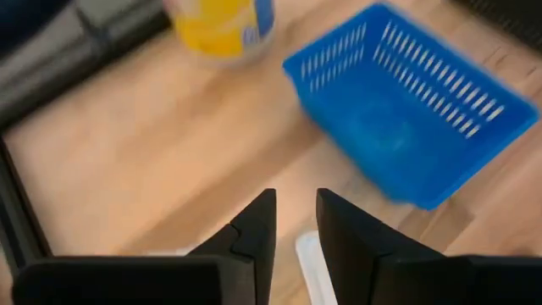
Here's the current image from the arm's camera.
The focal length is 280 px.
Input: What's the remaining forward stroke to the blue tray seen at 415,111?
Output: Ignoring sideways offset, the blue tray seen at 415,111 is ahead of the fingertips along the tool axis by 15.2 cm.
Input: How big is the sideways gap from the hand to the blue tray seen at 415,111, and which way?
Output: The side-to-side move that centers the gripper on the blue tray seen at 415,111 is 12.0 cm to the right.
